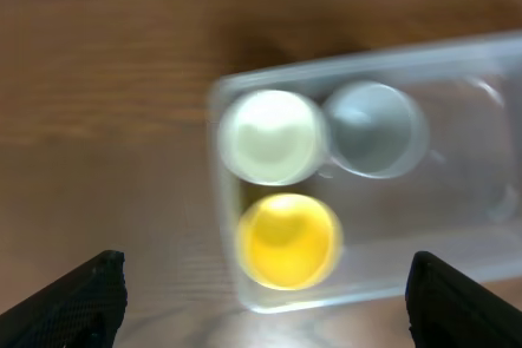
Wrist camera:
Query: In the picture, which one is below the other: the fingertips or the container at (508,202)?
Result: the fingertips
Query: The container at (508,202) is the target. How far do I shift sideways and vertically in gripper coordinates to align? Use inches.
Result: right 10.1 in, down 6.6 in
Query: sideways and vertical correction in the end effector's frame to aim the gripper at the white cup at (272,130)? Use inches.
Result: right 0.2 in, down 2.5 in
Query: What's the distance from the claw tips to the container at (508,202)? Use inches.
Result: 15.9 in
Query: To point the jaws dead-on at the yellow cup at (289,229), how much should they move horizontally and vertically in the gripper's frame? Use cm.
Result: right 1.9 cm, down 13.6 cm
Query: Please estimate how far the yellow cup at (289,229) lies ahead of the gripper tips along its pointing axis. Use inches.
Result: 7.3 in
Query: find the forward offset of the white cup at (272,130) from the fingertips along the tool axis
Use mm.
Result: 224 mm
